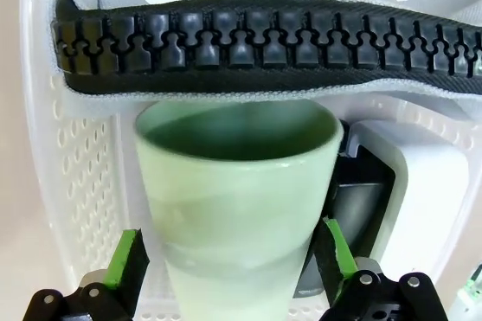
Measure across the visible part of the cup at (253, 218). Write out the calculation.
True span ≈ 6.9 cm
Endpoints: (152, 220), (318, 218)
Span in pixels = √((318 - 152)² + (220 - 218)²) = 166 px
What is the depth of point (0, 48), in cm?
16.9
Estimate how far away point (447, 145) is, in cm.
13.1
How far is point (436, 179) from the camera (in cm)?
12.8
